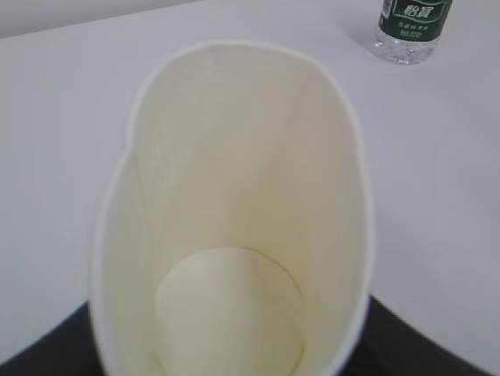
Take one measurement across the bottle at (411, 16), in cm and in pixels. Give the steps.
Physical size ≈ 5.8 cm
Opposite edges: (381, 10), (444, 24)
Size in the image = √((444 - 381)² + (24 - 10)²) = 65 px
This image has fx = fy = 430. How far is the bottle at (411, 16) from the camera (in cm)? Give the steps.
Depth = focal length × physical size / size in the image = 430 × 5.8 / 65 = 38.4 cm
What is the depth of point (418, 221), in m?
0.30
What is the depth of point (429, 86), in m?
0.41
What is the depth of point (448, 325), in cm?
24.7
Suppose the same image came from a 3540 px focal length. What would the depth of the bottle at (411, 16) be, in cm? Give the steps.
Depth = focal length × physical size / size in the image = 3540 × 5.8 / 65 = 315.9 cm
